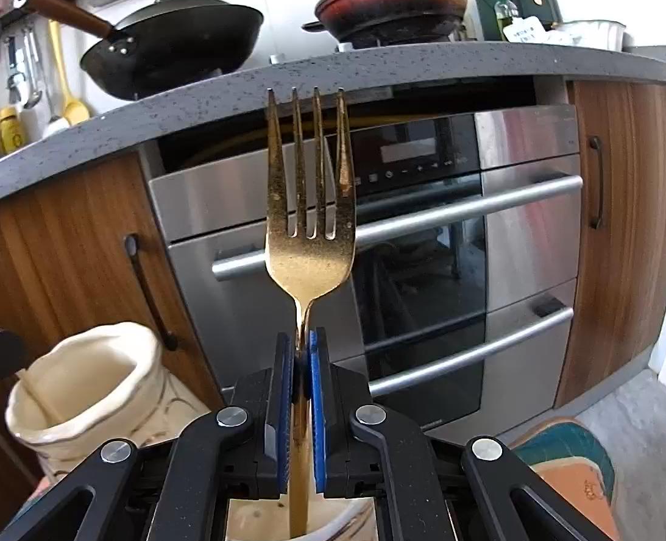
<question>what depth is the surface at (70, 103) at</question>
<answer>71.7 cm</answer>
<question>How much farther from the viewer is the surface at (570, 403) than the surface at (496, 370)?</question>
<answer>12.5 cm</answer>
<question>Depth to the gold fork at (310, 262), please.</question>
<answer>13.8 cm</answer>
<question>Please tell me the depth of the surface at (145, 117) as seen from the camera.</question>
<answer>31.2 cm</answer>
